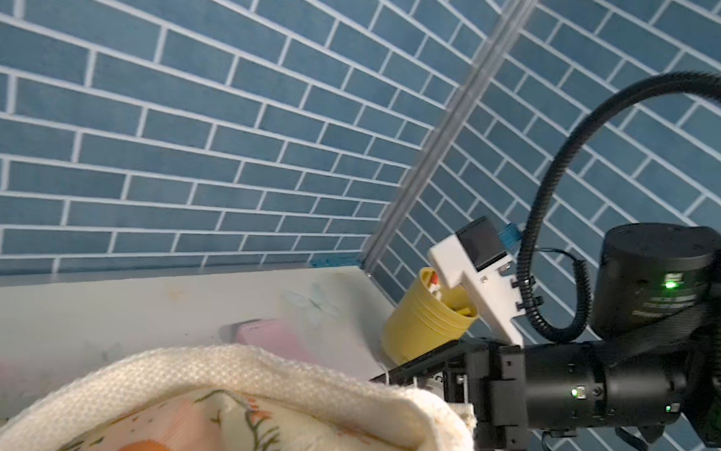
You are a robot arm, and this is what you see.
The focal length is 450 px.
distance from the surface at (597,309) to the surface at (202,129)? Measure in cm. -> around 49.5 cm
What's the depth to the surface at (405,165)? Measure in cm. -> around 94.1 cm
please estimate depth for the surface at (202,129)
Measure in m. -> around 0.592 m
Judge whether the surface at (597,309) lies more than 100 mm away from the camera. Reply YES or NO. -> YES
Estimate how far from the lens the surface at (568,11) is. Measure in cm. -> around 83.2 cm
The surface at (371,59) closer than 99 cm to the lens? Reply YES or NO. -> YES
